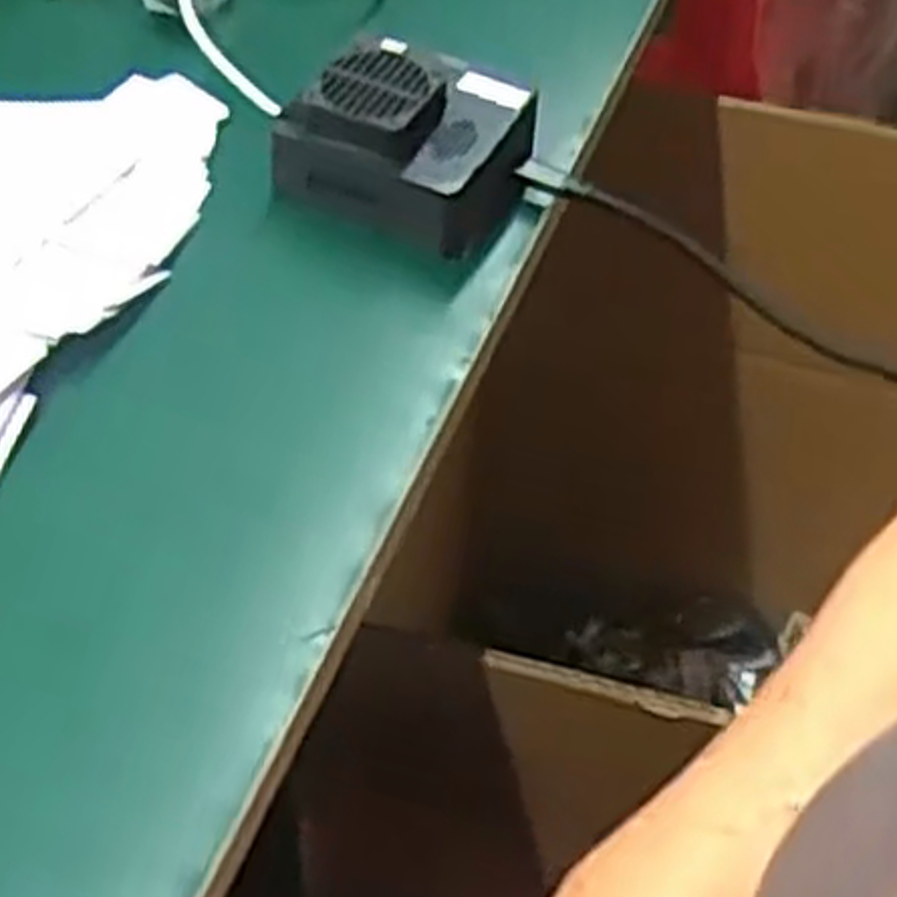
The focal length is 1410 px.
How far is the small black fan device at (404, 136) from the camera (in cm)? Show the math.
Edge pixels: (286, 106), (520, 199)
Actual size ~ 8.9 cm
Size in the image = sqrt((520 - 286)**2 + (199 - 106)**2) = 252 px
Depth = focal length * actual size / size in the image = 1410 * 8.9 / 252 = 49.8 cm
